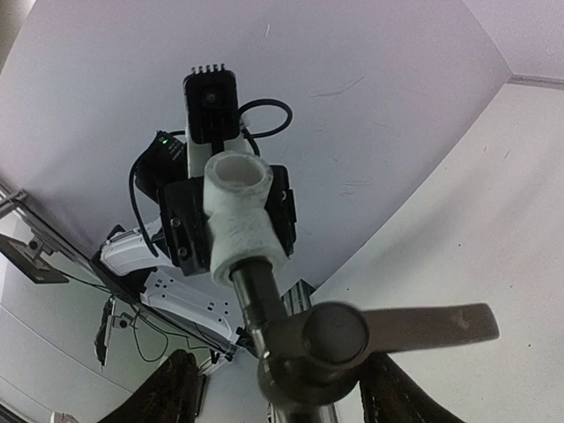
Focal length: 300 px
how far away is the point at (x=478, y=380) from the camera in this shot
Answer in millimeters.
About 272 millimeters.
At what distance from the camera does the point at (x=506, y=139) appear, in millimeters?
About 455 millimeters.
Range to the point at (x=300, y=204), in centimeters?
About 65.2 centimeters.
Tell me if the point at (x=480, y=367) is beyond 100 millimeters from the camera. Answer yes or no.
Yes.
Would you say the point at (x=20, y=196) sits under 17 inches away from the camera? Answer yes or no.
No.
